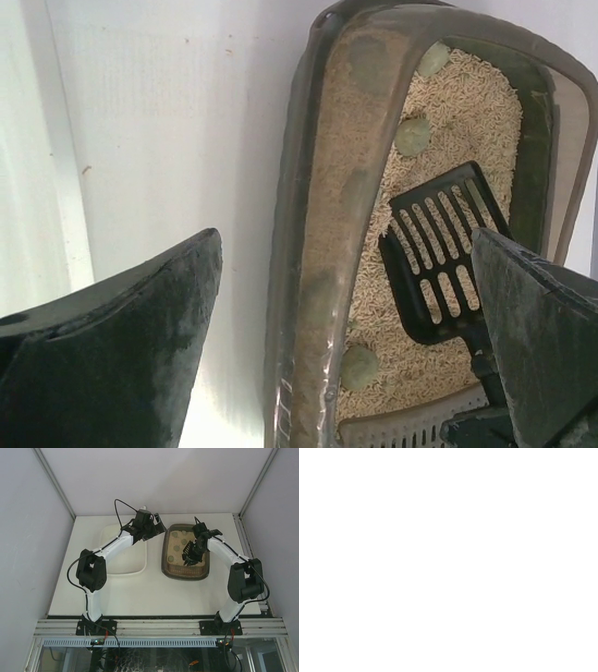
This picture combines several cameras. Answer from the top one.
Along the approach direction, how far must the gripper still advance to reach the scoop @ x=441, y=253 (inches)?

3.3 inches

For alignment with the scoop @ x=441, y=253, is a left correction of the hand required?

nope

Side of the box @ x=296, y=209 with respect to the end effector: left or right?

left

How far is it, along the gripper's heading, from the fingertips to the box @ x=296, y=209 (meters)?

0.063 meters

